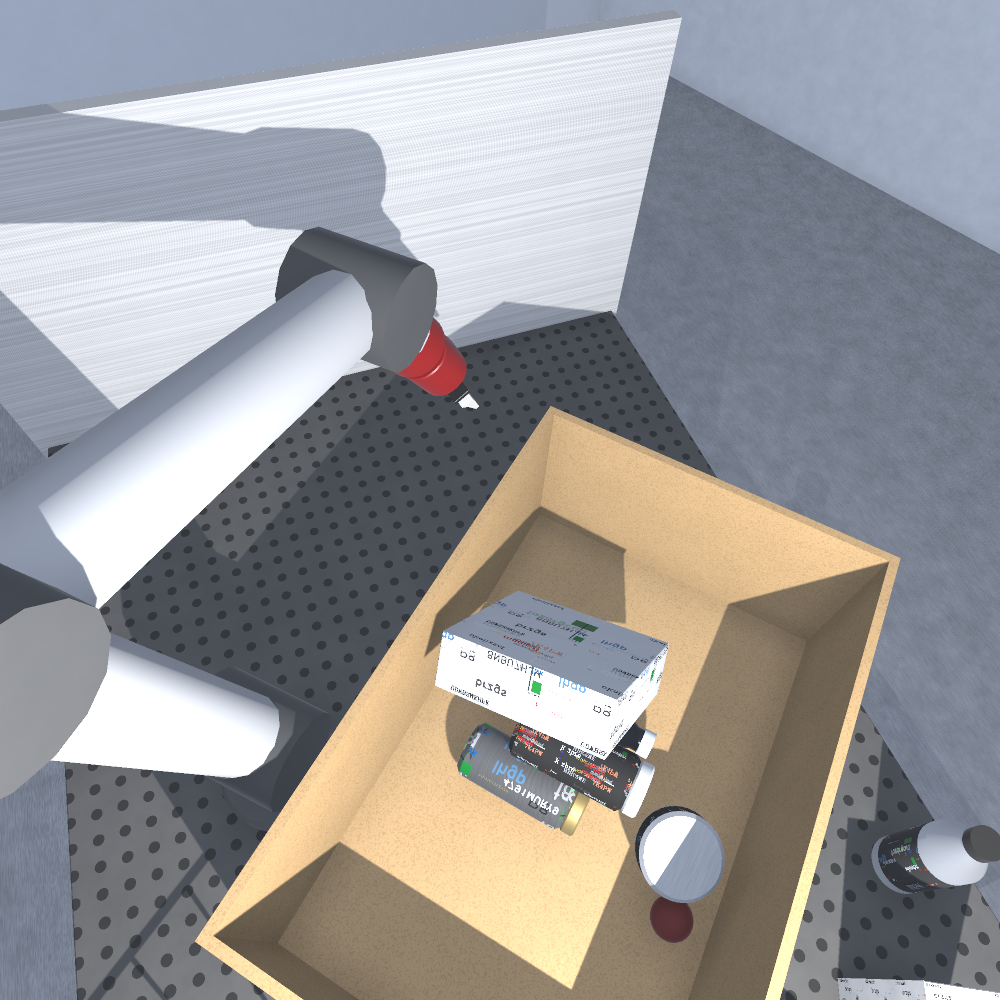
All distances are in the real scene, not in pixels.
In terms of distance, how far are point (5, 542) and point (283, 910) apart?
0.523 metres

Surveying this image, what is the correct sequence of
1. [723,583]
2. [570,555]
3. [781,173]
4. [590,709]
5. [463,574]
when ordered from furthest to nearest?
[781,173] → [570,555] → [723,583] → [463,574] → [590,709]

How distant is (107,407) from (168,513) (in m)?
0.739

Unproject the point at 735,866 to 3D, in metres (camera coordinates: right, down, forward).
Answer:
(0.249, 0.387, 0.770)

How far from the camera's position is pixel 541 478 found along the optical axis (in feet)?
3.022

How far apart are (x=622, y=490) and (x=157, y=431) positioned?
0.577 metres

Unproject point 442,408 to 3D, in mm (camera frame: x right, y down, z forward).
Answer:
(-88, -140, 1114)

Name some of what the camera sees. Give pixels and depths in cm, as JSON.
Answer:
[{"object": "box", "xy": [553, 670], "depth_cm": 66.6}, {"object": "bottle", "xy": [935, 856], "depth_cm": 68.8}]

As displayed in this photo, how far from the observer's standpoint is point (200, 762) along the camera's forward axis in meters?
0.543

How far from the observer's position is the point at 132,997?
70.6cm

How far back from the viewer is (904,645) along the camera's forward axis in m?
1.740

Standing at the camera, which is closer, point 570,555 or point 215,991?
point 215,991

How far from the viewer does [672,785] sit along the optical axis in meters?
0.825

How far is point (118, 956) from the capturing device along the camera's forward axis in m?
0.723

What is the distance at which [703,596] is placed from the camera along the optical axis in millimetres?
954

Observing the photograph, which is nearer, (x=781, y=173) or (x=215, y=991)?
(x=215, y=991)

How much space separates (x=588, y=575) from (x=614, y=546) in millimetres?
55

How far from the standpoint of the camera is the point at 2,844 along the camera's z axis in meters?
1.448
